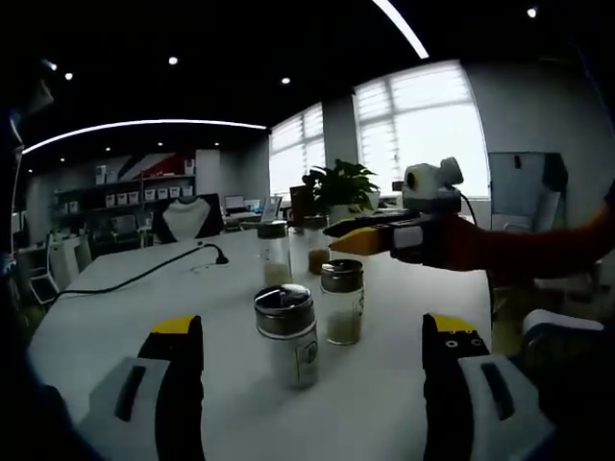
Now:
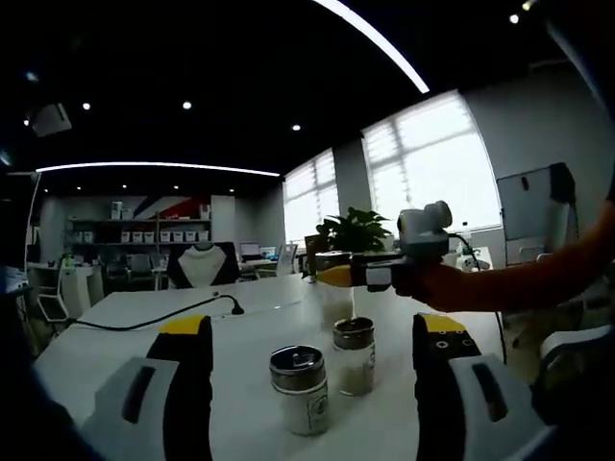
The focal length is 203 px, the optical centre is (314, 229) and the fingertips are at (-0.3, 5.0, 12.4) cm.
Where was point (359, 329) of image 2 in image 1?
[349, 270]
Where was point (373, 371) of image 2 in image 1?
[361, 318]
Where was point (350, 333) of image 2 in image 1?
[339, 273]
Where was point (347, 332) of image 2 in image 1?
[336, 272]
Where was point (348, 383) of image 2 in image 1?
[336, 331]
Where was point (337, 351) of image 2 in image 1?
[325, 294]
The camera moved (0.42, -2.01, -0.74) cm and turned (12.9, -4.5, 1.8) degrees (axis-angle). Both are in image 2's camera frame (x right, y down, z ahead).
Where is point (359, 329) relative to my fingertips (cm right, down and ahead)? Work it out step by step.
Same point in image 1: (349, 270)
Lens distortion: too large to triangulate
Depth by eye ≈ 17.9 cm
Right of the camera ≈ 4.5 cm
Down from the camera ≈ 9.9 cm
From the fingertips = (right, down, depth) - fingertips = (4.5, 9.9, 17.9) - (-0.3, 5.0, 12.4) = (4.8, 4.9, 5.5) cm
Is that point where the fingertips would close? no
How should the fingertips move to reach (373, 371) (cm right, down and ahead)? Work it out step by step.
Same point in image 1: (361, 318)
Lens distortion: too large to triangulate
Depth by eye ≈ 17.7 cm
Right of the camera ≈ 6.5 cm
Down from the camera ≈ 15.7 cm
From the fingertips = (right, down, depth) - fingertips = (6.5, 15.7, 17.7) - (-0.3, 5.0, 12.4) = (6.8, 10.7, 5.3) cm
Is that point where the fingertips would close? no
